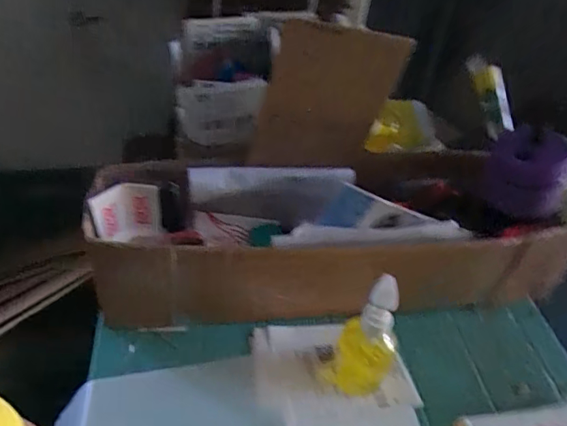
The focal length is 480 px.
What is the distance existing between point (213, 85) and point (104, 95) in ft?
1.388

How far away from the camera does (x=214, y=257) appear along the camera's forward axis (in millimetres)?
521

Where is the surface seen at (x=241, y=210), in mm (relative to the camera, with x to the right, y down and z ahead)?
(-58, -4, 657)

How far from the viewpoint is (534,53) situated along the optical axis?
1286mm

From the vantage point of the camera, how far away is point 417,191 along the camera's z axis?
720mm

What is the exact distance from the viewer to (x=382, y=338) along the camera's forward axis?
0.544 meters

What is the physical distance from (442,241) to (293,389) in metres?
0.245

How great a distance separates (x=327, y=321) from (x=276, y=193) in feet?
0.606

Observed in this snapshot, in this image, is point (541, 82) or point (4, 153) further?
point (541, 82)

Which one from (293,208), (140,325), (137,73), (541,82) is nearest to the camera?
(140,325)

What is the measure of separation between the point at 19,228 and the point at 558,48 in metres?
1.370

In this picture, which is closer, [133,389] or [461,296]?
[133,389]

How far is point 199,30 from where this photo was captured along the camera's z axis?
639 millimetres

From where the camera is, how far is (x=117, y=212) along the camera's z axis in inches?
21.68

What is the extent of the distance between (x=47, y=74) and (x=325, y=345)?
0.650 m

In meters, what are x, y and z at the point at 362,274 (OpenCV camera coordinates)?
(0.095, 0.074, 0.584)

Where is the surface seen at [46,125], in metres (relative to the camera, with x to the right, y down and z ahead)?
(-0.450, -0.167, 0.881)

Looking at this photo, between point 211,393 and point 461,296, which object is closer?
point 211,393

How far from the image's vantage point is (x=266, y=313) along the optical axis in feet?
2.013

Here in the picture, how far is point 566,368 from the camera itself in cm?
62.4

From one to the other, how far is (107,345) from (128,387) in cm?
6.1

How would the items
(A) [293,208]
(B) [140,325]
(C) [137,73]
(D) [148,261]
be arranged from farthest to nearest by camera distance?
(C) [137,73] → (A) [293,208] → (B) [140,325] → (D) [148,261]

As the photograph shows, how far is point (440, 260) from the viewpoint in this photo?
0.586m
